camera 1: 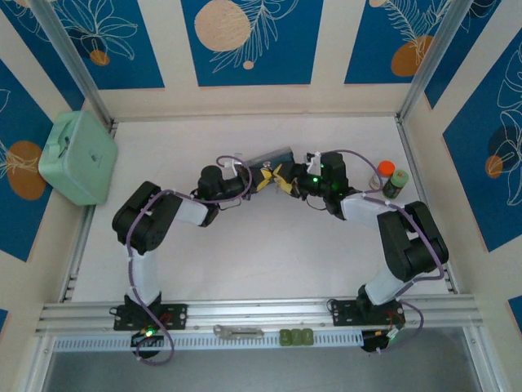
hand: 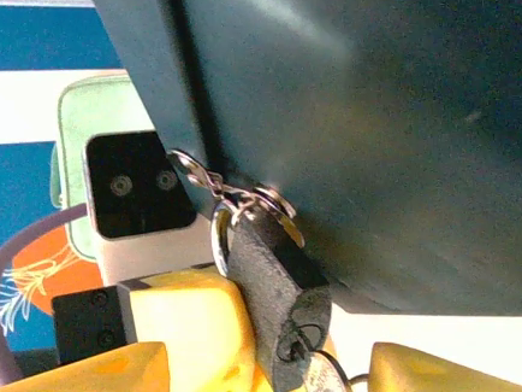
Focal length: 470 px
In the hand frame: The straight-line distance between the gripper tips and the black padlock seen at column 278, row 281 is 1.7 cm.
